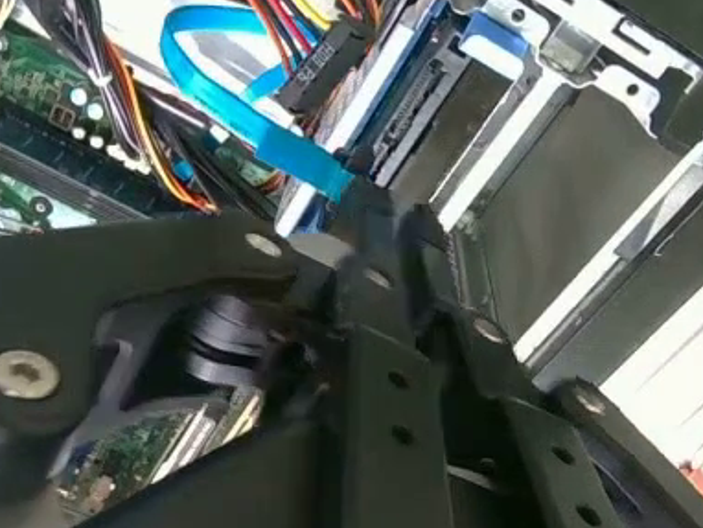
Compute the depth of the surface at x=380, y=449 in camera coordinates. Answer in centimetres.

Somewhere near 8.1 cm.

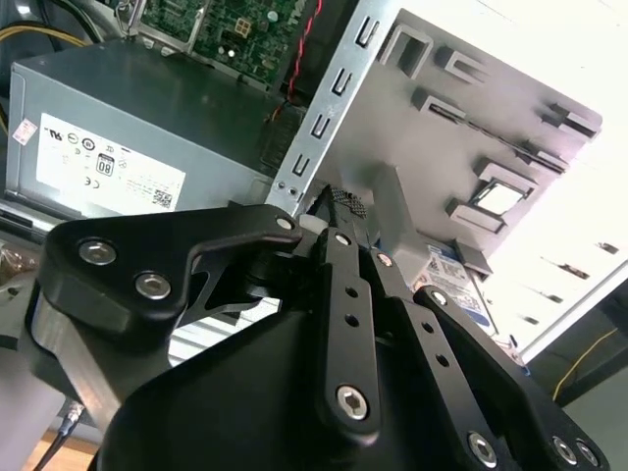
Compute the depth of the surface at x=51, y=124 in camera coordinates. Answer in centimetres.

Somewhere near 20.1 cm.

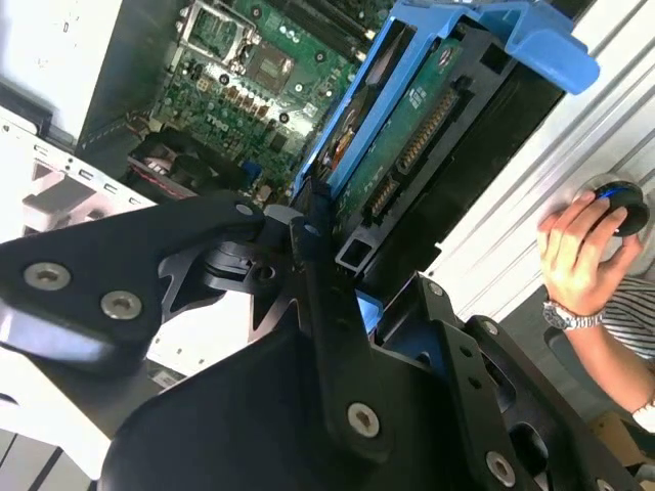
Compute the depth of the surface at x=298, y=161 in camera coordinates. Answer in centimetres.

Somewhere near 47.5 cm.

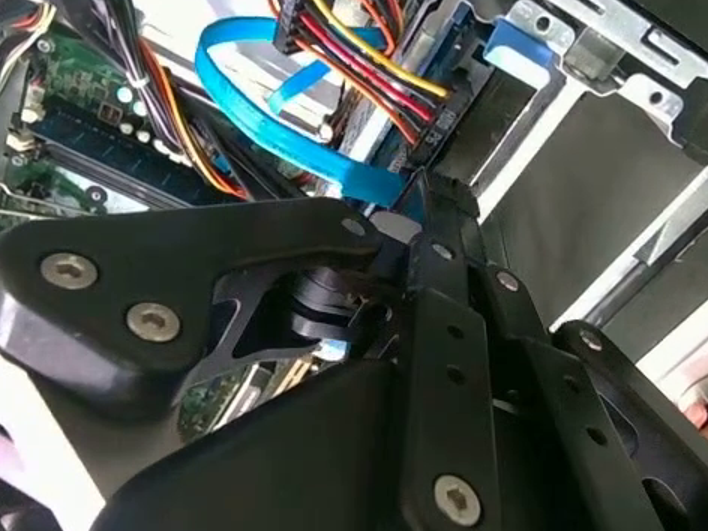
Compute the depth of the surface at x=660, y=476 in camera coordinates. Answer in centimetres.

Somewhere near 10.1 cm.

